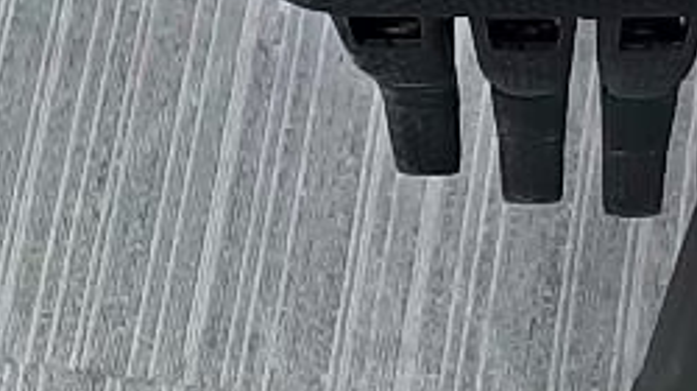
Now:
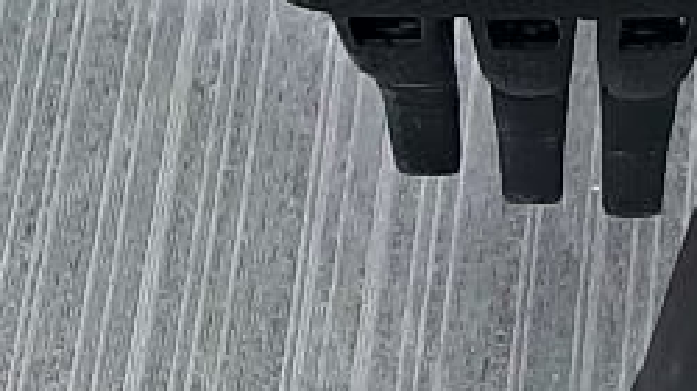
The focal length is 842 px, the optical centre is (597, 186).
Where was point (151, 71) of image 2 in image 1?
[219, 30]
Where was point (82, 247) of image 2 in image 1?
[150, 198]
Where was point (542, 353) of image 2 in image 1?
[588, 314]
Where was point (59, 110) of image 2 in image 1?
[131, 66]
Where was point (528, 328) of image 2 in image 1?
[575, 289]
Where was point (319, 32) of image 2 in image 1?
out of view
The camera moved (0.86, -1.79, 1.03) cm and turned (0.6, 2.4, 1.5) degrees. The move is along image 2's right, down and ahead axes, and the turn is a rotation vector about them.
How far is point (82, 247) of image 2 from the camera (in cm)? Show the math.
Same point in image 1: (150, 198)
Lens distortion: small
Corrected for the turn = (150, 198) rotated by (-0.6, -2.4, -1.5) degrees = (104, 220)
Parallax in y = 220 - 247 = -27 px
Pixels from centre = 220 - 186 = 34 px
Depth = (focal length * move down - pixels from centre * move ahead) / parallax = (842 * (-1.79) - 34 * 1.03) / (-27) = (-1507.18 - 35.02) / (-27) = -1542.2 / (-27) = 57.1 cm
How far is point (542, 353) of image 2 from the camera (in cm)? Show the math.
Same point in image 1: (588, 314)
Lens distortion: small
Corrected for the turn = (588, 314) rotated by (-0.6, -2.4, -1.5) degrees = (556, 324)
Parallax in y = 324 - 353 = -29 px
Pixels from centre = 324 - 186 = 138 px
Depth = (focal length * move down - pixels from centre * move ahead) / parallax = (842 * (-1.79) - 138 * 1.03) / (-29) = (-1507.18 - 142.14) / (-29) = -1649.32 / (-29) = 56.9 cm
